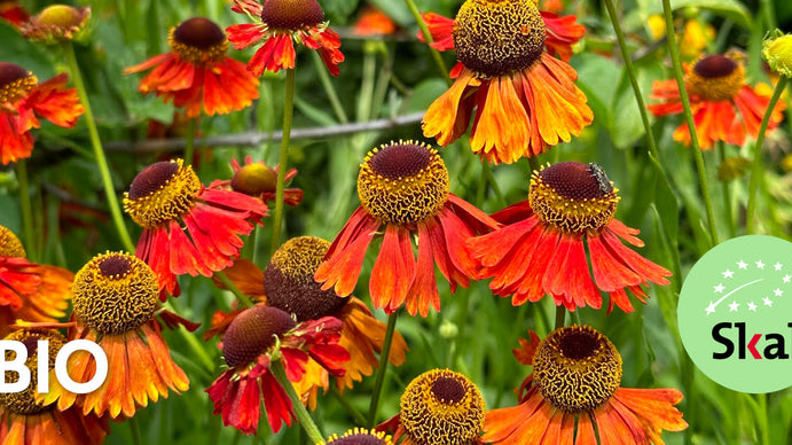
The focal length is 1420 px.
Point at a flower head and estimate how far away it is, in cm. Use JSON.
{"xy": [396, 219], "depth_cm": 36.9}
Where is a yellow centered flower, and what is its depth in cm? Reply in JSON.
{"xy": [499, 32], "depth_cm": 37.3}
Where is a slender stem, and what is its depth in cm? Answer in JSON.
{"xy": [683, 86], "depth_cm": 35.9}
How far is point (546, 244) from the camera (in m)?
0.360
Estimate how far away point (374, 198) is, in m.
0.368
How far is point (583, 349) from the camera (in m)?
0.356
